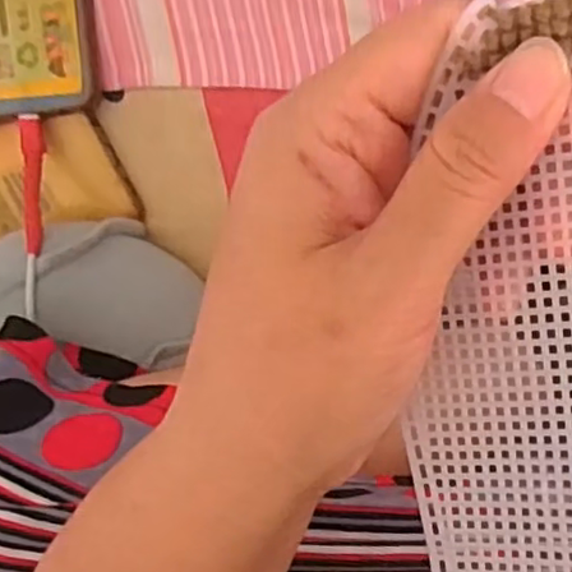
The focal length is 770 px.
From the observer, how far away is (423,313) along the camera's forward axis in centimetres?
16.5

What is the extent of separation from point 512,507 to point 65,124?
340 mm

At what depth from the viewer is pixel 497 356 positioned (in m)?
0.180

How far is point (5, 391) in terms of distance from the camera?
1.156 ft

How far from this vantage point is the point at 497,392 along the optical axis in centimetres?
18.2

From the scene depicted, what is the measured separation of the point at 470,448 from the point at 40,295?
0.276m

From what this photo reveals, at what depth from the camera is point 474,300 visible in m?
0.182

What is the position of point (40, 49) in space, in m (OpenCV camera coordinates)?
(-0.117, -0.115, 0.433)

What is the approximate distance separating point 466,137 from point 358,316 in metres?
0.043

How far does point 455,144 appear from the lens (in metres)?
0.160

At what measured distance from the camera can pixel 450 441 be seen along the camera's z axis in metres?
0.190

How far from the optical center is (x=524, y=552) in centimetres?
18.2

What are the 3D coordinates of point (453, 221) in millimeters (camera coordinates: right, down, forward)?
(35, -13, 160)

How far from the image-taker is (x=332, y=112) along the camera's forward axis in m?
0.173

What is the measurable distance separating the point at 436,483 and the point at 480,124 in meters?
0.090

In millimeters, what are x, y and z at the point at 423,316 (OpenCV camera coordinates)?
(30, 7, 165)
